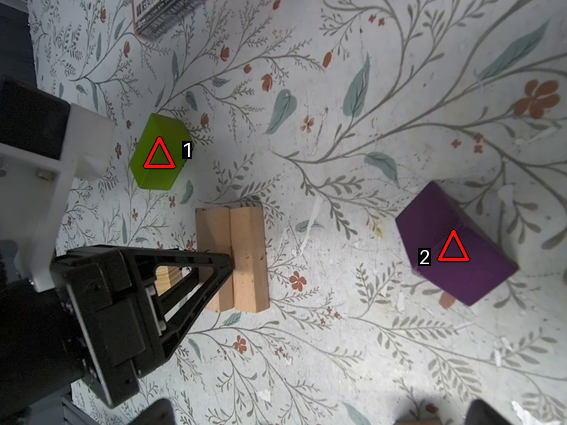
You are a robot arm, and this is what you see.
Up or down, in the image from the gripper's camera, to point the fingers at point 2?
Up
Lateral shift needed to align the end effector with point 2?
59 millimeters right
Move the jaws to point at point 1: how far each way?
137 millimeters left, 40 millimeters up
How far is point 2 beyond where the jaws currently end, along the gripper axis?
53 millimeters
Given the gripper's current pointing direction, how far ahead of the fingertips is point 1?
204 millimeters
